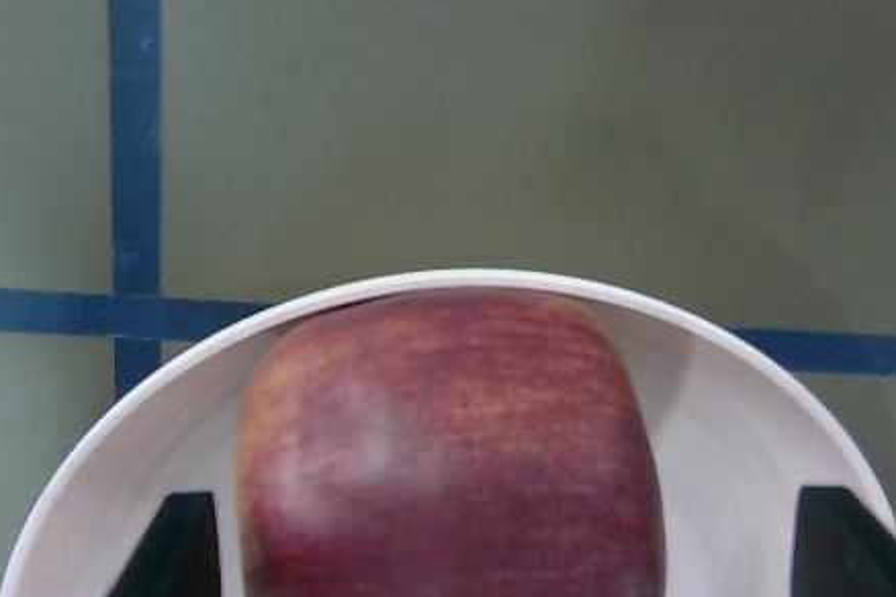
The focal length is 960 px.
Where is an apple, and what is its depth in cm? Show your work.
Position in the image: (451, 512)
Opposite edges: (240, 524), (656, 489)
Size in pixels = sqrt((656 - 240)**2 + (524 - 489)**2) = 417 px
Actual size ~ 6.4 cm
Depth = focal length * actual size / size in pixels = 960 * 6.4 / 417 = 14.7 cm
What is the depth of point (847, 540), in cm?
12.6
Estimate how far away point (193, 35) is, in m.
0.18
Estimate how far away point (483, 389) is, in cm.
14.3
